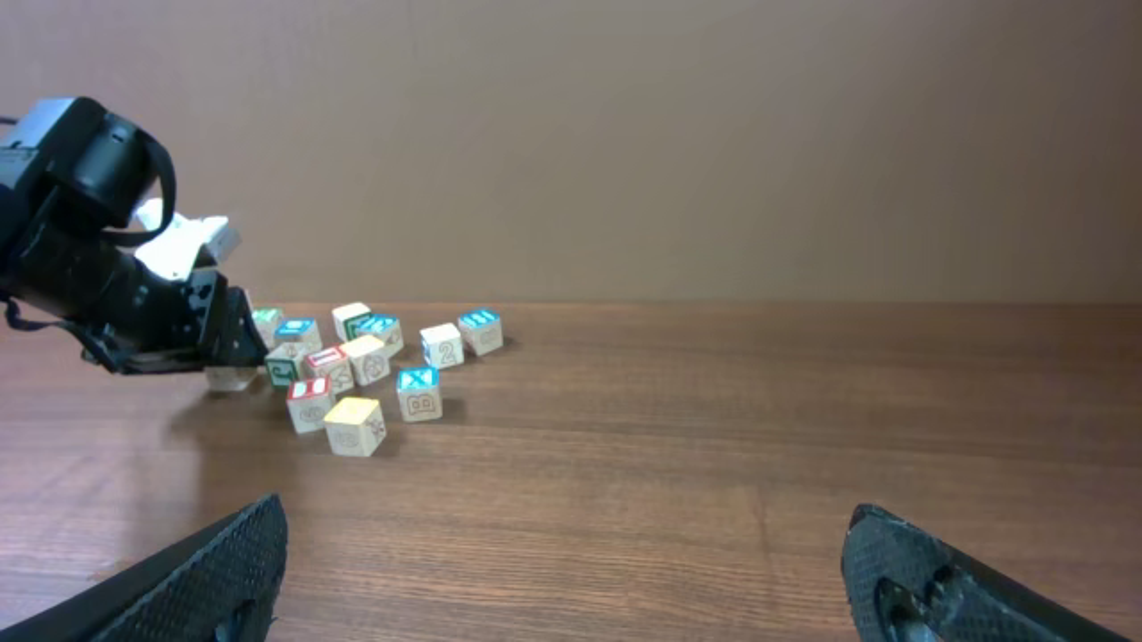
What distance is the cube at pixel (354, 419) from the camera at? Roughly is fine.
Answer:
Around 0.40 m
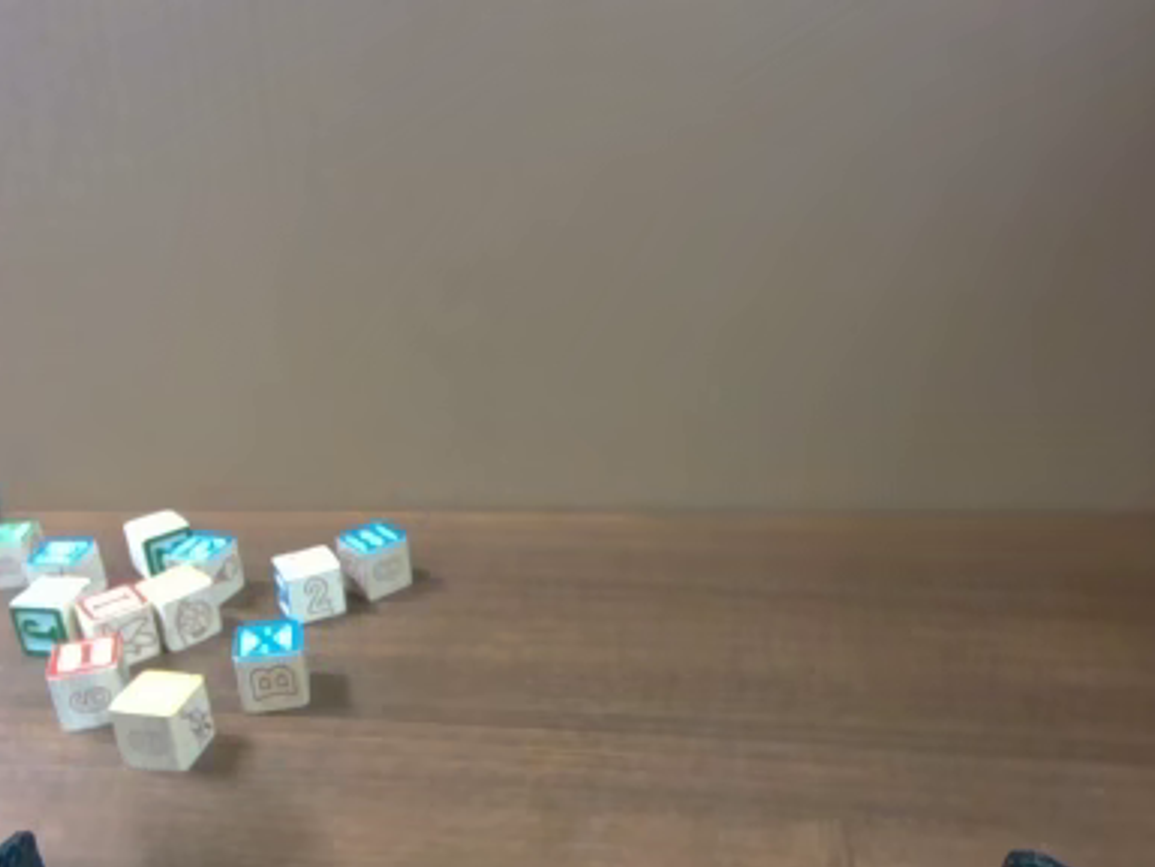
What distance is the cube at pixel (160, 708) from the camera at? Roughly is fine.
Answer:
Around 0.40 m
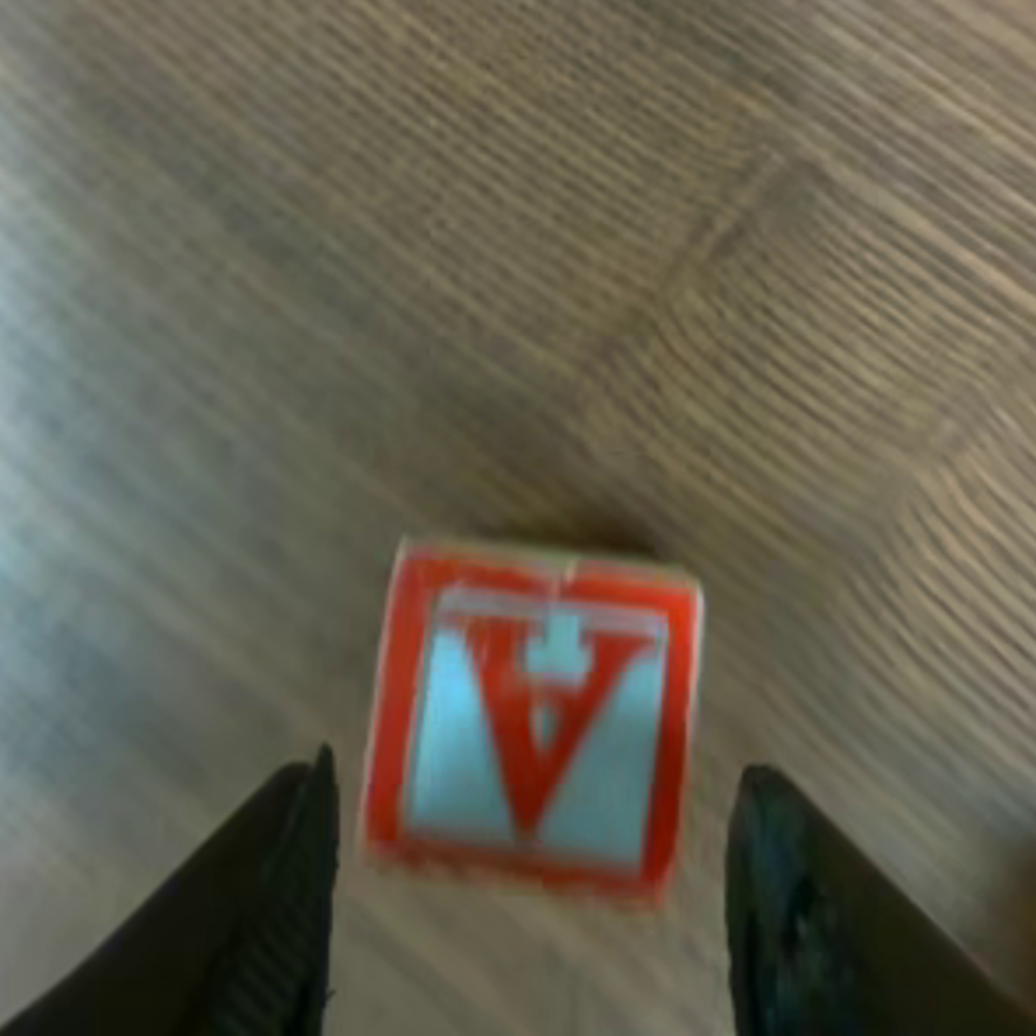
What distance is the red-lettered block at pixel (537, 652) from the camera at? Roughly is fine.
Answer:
Around 0.11 m
